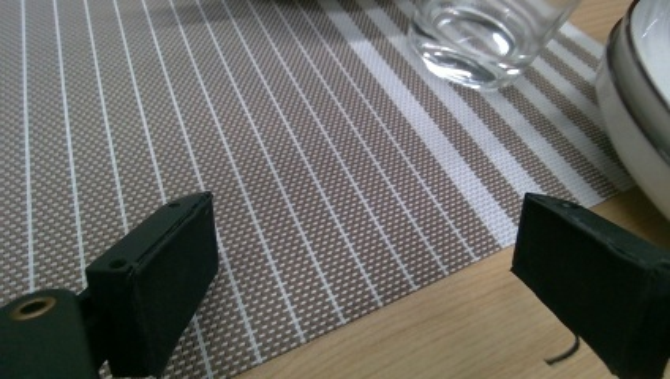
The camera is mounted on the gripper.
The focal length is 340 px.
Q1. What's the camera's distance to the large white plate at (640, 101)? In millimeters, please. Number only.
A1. 116

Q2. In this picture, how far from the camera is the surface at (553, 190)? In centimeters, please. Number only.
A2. 13.8

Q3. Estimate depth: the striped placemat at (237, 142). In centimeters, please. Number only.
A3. 13.1

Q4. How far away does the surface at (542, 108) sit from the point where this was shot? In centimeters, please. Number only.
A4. 16.7

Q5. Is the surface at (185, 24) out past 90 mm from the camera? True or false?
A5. True

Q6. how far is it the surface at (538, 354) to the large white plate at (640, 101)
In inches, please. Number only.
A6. 3.6

